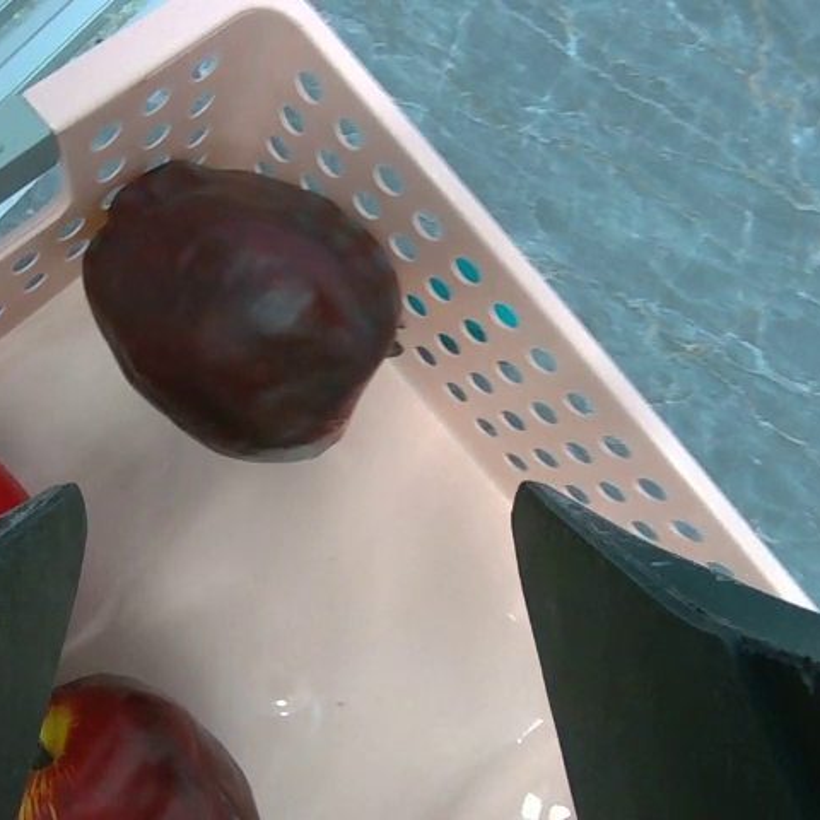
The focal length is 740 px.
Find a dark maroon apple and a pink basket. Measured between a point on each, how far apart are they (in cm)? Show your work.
Dark maroon apple: pixel (240, 274), depth ~ 16.6 cm
Pink basket: pixel (299, 588), depth ~ 23.2 cm
Difference in the image plane ~ 8.7 cm
Depth difference = 23.2 - 16.6 = 6.6 cm
Distance = sqrt(difference in the image plane**2 + depth difference**2) = sqrt(8.7**2 + 6.6**2) = 10.9 cm
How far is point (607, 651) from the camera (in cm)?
10.3
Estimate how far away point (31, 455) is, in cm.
21.8
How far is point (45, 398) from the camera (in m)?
0.22
